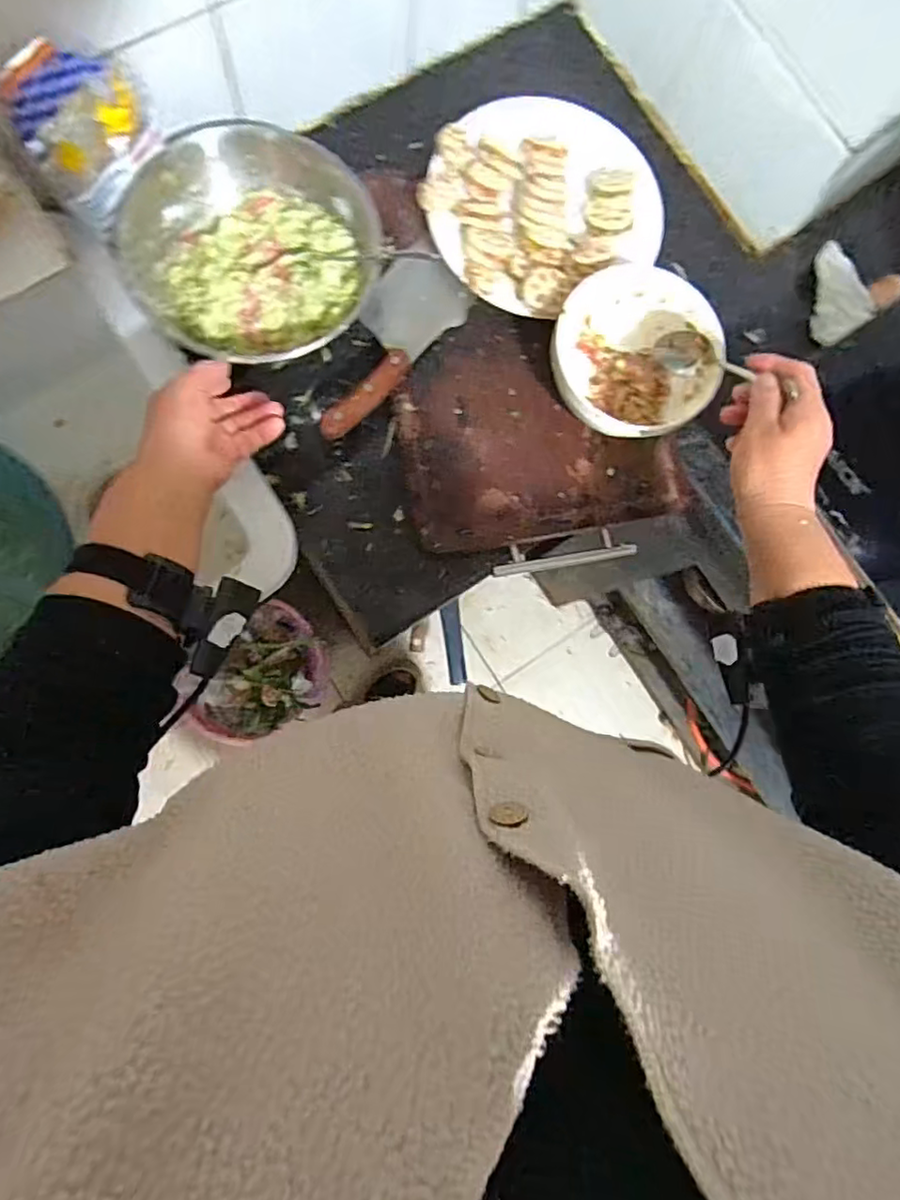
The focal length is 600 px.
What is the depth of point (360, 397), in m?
0.554
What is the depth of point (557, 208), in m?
0.578
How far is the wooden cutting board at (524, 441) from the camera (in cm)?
60.5
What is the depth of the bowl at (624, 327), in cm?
57.4
